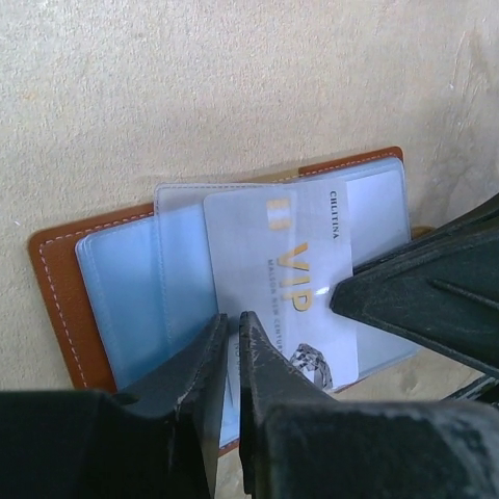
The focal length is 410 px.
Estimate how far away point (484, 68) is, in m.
0.220
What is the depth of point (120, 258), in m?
0.131
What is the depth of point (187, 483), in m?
0.062
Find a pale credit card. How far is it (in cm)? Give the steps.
Pixel: (278, 239)
Endpoints: (216, 298), (336, 283)
Apparent span = √((336 - 216)² + (298 - 283)²) = 121 px
True span ≈ 4.9 cm
Depth = focal length · true span / apparent span = 410 · 4.9 / 121 = 16.6 cm
